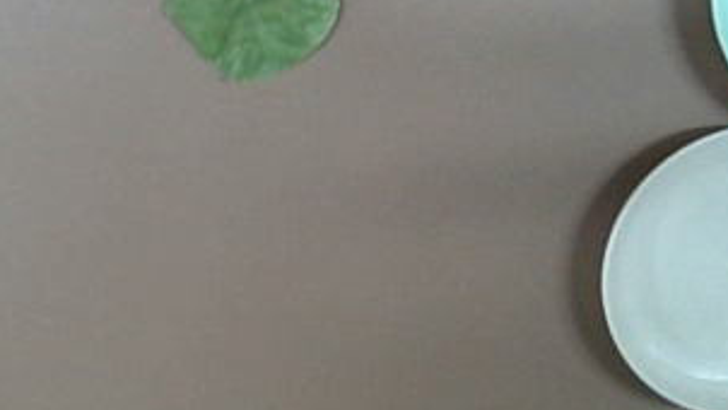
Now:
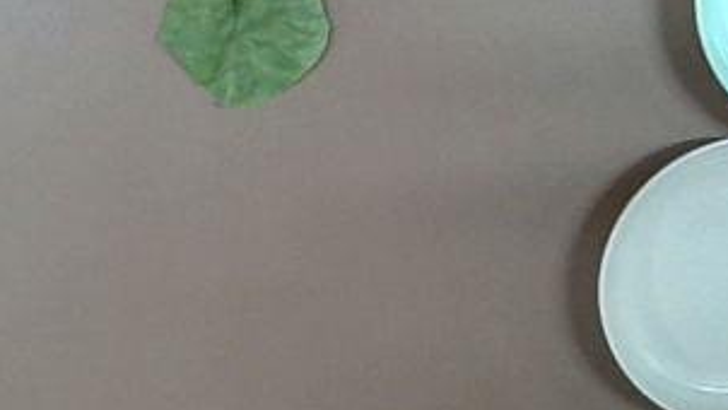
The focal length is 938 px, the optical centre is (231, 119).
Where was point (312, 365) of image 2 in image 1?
[311, 344]
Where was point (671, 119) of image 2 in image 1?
[681, 105]
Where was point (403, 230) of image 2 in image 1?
[407, 211]
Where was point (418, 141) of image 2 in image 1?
[425, 121]
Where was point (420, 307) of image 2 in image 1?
[422, 289]
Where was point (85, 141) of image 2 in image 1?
[87, 113]
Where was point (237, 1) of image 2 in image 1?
out of view
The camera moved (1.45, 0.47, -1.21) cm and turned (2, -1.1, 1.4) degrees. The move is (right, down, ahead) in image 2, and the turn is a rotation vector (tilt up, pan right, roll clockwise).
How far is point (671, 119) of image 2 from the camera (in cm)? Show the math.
In image 1: (681, 105)
Lens distortion: small
Without the rotation = (681, 105) rotated by (-2, 1.1, -1.4) degrees = (703, 126)
Parallax in x = 703 − 671 = 32 px
Pixels from centre = 703 − 231 = 472 px
Depth = (focal length × move right − pixels from centre × move ahead) / parallax = (938 × 1.45 − 472 × (-1.21)) / 32 = (1360.1 − (-571.12)) / 32 = 1931.22 / 32 = 60.4 cm
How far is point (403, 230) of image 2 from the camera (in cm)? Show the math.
In image 1: (407, 211)
Lens distortion: small
Without the rotation = (407, 211) rotated by (-2, 1.1, -1.4) degrees = (429, 240)
Parallax in x = 429 − 403 = 26 px
Pixels from centre = 429 − 231 = 198 px
Depth = (focal length × move right − pixels from centre × move ahead) / parallax = (938 × 1.45 − 198 × (-1.21)) / 26 = (1360.1 − (-239.58)) / 26 = 1599.68 / 26 = 61.5 cm
